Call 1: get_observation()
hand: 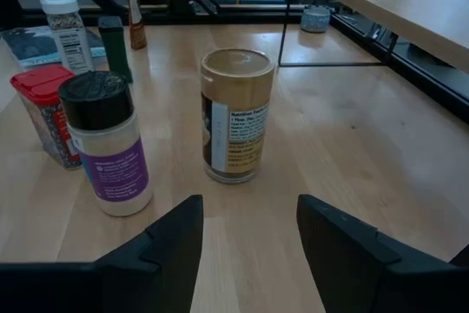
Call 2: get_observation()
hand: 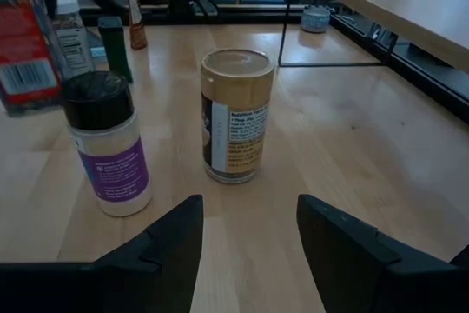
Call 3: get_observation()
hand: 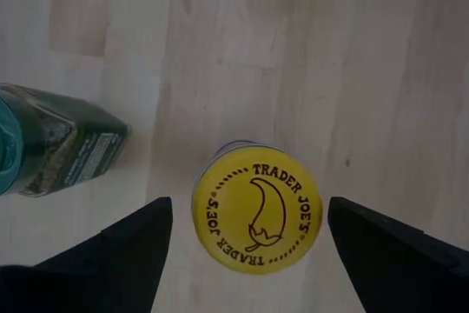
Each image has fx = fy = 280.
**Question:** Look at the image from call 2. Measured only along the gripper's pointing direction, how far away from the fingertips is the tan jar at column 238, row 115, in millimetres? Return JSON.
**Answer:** {"result_mm": 126}

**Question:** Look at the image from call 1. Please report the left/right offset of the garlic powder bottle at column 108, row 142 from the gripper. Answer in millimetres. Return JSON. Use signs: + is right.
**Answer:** {"right_mm": -87}

